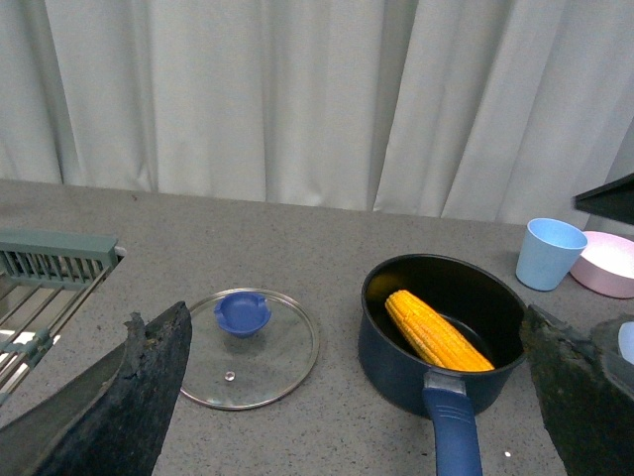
- Tell me the distance from the viewpoint to the spot at pixel (282, 397). Give it in mm.
- 389 mm.
- Can you tell how far the spot at pixel (126, 173) is from the camera (mm)?
- 725 mm.
- In this picture, how far from the camera is the spot at pixel (285, 446) (mm)?
- 350 mm.
- What's the 3D distance the spot at pixel (285, 446) to the spot at pixel (126, 173) (mm)?
- 585 mm.
